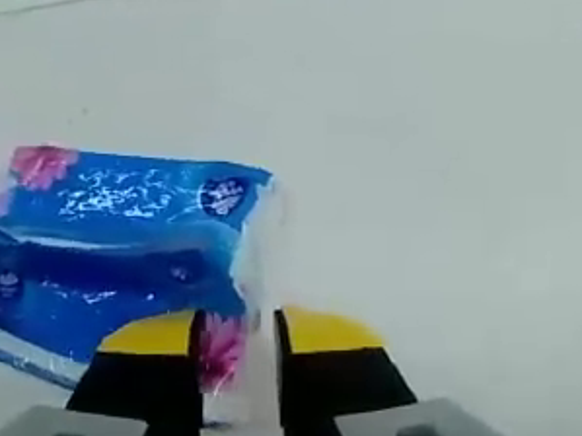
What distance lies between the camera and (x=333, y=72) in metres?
0.195

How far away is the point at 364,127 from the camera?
182 millimetres

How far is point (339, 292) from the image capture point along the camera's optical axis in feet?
0.503

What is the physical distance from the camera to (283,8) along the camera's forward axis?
0.217m

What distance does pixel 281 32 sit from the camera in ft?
0.687

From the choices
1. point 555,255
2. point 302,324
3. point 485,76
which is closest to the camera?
point 302,324

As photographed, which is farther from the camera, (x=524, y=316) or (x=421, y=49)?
(x=421, y=49)

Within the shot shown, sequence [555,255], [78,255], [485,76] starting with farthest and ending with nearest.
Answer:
[485,76], [555,255], [78,255]

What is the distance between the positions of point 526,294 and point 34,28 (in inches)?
13.26

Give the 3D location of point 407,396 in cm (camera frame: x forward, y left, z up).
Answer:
(7.9, -2.5, -3.8)

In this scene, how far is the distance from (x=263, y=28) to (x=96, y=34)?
0.110 metres

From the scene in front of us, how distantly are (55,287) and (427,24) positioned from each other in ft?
0.757

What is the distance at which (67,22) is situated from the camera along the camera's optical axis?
0.229 metres

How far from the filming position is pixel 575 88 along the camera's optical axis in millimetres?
184

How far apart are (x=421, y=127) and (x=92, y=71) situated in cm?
18.3

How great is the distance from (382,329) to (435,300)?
0.075ft

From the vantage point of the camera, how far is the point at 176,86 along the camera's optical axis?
0.198 metres

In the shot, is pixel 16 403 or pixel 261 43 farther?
pixel 261 43

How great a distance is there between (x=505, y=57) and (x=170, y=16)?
0.660ft

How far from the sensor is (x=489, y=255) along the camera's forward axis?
0.154 m

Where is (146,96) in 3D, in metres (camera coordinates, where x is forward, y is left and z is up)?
(0.196, 0.074, 0.062)

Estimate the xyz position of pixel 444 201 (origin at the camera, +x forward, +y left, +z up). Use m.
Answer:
(0.165, -0.065, 0.005)
